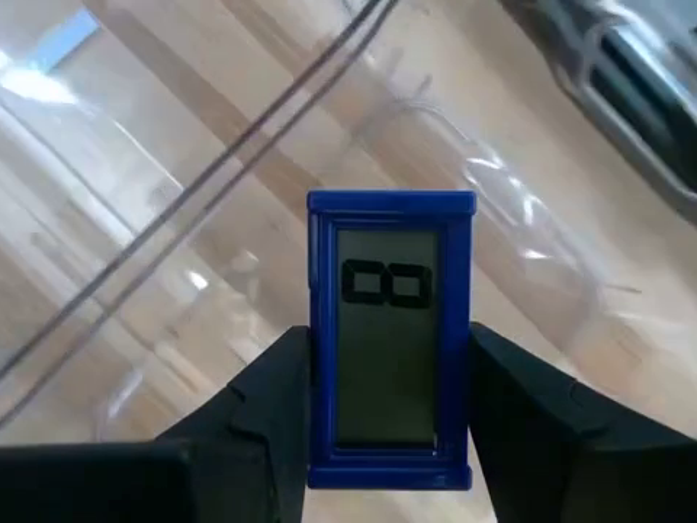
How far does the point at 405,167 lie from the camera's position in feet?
0.713

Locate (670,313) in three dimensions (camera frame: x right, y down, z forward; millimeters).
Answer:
(161, 26, 233)

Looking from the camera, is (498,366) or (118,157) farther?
(118,157)

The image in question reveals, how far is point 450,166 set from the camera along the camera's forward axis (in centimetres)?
21.9

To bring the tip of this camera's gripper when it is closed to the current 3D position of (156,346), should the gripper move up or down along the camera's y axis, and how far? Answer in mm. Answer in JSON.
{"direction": "down", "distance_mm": 20}

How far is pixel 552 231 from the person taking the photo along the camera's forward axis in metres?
0.226

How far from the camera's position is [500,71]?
219 millimetres

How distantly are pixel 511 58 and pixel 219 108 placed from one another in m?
0.137

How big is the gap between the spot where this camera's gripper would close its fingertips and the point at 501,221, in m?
0.135

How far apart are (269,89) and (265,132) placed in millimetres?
20

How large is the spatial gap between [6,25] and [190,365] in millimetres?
166

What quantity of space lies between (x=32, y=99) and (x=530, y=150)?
22.5cm

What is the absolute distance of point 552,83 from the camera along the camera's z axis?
22.2cm

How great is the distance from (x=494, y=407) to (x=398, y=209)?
4.1cm

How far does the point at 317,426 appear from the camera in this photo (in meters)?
0.096

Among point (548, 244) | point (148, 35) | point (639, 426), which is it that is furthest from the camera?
point (548, 244)

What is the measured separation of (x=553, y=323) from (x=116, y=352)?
20.4 centimetres

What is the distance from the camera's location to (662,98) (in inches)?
8.43

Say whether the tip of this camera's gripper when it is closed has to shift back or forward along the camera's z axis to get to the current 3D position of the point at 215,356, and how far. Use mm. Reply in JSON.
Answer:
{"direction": "forward", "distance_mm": 104}

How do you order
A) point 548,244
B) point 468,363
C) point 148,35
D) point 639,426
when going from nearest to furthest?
point 639,426 → point 468,363 → point 148,35 → point 548,244

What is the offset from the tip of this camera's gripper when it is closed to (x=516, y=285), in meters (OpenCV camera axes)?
(0.070, -0.007, 0.116)

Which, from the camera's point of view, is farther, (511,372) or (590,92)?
(590,92)

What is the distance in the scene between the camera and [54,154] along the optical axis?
202 mm

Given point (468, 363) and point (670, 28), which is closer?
point (468, 363)

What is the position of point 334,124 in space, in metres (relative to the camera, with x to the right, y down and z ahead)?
(-0.006, -0.062, 0.214)

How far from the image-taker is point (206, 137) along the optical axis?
20.8 centimetres

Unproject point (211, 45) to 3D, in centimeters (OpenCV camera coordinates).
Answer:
(-6.1, -9.5, 20.7)
